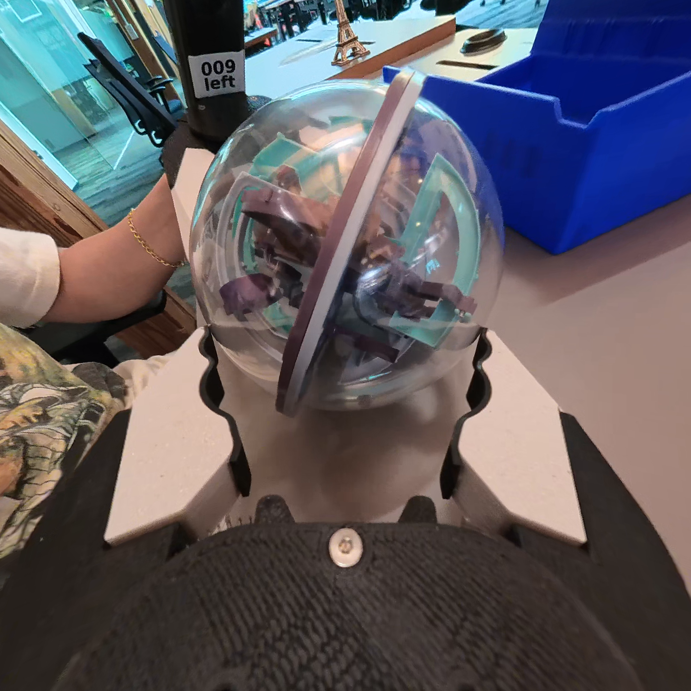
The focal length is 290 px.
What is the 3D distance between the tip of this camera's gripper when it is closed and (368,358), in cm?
4.8

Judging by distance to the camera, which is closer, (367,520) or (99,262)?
(367,520)

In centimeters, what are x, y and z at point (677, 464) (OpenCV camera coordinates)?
(15.8, 5.6, 13.8)

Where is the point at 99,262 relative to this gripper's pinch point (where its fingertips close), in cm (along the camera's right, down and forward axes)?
(-28.0, -8.0, 17.8)

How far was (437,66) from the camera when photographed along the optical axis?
60.5cm

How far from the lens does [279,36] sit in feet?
14.195

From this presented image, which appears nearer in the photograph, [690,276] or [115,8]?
[690,276]

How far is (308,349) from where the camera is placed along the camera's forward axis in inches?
3.69

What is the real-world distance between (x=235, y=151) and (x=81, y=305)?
1.256ft

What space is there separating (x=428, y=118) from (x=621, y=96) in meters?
0.367

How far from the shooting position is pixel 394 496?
16.2 cm

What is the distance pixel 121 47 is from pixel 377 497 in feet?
23.243

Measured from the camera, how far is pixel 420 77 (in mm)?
89

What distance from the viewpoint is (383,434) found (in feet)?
0.603

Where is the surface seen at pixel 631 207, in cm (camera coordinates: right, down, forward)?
(21.3, -10.2, 21.6)

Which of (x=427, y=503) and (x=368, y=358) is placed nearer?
(x=427, y=503)

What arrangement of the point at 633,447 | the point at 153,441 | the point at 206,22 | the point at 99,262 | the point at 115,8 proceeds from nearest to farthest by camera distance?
the point at 153,441, the point at 633,447, the point at 206,22, the point at 99,262, the point at 115,8

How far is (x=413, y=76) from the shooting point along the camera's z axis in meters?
0.089

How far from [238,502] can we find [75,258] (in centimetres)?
35.2

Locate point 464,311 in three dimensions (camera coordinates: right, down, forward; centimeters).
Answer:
(4.6, -1.3, 11.2)

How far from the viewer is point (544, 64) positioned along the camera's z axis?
0.357m

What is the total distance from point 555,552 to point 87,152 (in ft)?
21.112

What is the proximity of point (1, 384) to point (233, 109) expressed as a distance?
0.969 feet

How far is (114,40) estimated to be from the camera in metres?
4.346

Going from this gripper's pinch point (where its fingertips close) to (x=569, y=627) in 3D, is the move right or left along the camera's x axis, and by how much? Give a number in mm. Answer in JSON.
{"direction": "right", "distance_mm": 32}

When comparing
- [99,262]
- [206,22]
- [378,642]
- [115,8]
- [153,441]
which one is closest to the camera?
[378,642]

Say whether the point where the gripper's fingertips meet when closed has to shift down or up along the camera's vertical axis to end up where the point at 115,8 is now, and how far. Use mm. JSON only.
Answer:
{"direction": "up", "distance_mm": 3843}
